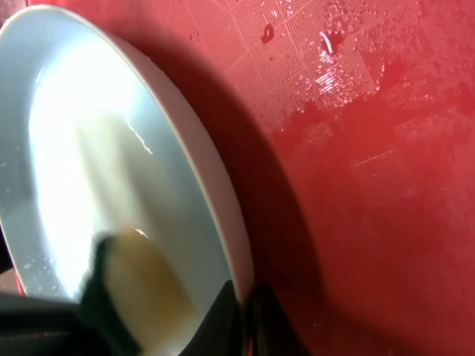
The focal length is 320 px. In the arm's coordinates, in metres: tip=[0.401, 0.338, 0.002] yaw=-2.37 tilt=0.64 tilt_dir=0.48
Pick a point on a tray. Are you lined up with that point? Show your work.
Tray: at (408, 178)
Going straight down, the gripper lands at: (261, 281)
Gap right in the picture ≈ 0.038 m
Gap up in the picture ≈ 0.039 m
Picture right, in the arm's axes = (cos(yaw), sin(yaw)) = (cos(-2.37), sin(-2.37)) = (-0.717, -0.697)
Picture up, in the arm's axes = (-sin(yaw), cos(yaw)) = (0.697, -0.717)
Move = gap right × picture right + gap up × picture up = 0.038 × (-0.717, -0.697) + 0.039 × (0.697, -0.717) = (0.000, -0.054) m
New position = tip + move = (0.401, 0.338) + (0.000, -0.054) = (0.401, 0.284) m
Length of the move = √(0.000² + (-0.054)²) = 0.054 m
Lined up (within 0.02 m)? 0.054 ≥ 0.02, so no
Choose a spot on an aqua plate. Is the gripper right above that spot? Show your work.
Aqua plate: at (62, 169)
Going straight down, the gripper lands at: (261, 281)
Gap right in the picture ≈ -0.113 m
Gap up in the picture ≈ 0.020 m
Picture right, in the arm's axes = (cos(yaw), sin(yaw)) = (cos(-2.37), sin(-2.37)) = (-0.717, -0.697)
Picture up, in the arm's axes = (-sin(yaw), cos(yaw)) = (0.697, -0.717)
Move = gap right × picture right + gap up × picture up = -0.113 × (-0.717, -0.697) + 0.020 × (0.697, -0.717) = (0.095, 0.064) m
New position = tip + move = (0.401, 0.338) + (0.095, 0.064) = (0.496, 0.402) m
Length of the move = √(0.095² + 0.064²) = 0.115 m
Lined up (within 0.02 m)? 0.115 ≥ 0.02, so no
